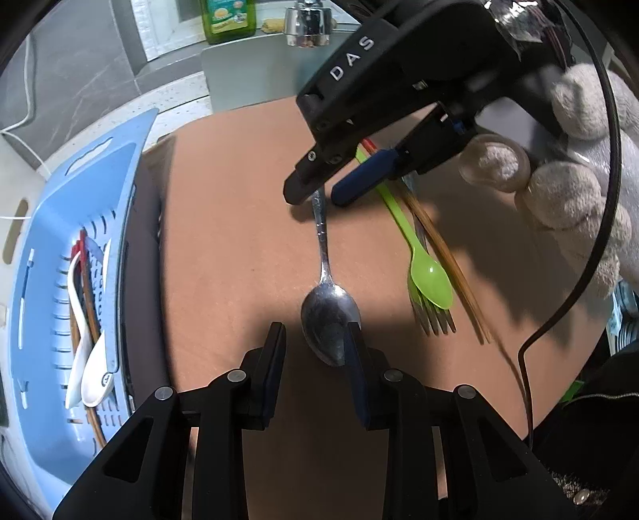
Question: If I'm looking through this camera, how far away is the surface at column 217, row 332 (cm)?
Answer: The surface at column 217, row 332 sits about 13.8 cm away.

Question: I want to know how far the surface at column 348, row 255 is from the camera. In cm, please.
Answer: The surface at column 348, row 255 sits about 15.8 cm away.

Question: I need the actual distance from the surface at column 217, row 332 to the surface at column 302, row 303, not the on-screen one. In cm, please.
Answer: Looks like 5.6 cm.

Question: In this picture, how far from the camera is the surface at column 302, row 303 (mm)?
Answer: Maybe 144 mm.

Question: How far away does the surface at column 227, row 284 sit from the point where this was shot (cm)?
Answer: The camera is 15.1 cm from the surface at column 227, row 284.

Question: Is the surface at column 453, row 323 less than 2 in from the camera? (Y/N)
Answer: N.

